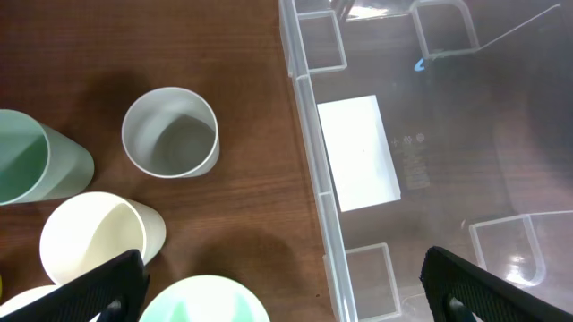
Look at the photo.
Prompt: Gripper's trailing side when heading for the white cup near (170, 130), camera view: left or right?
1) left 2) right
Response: 2) right

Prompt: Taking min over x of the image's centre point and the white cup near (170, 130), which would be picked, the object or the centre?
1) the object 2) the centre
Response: 1) the object

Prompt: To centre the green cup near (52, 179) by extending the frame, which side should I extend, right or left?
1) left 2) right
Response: 1) left

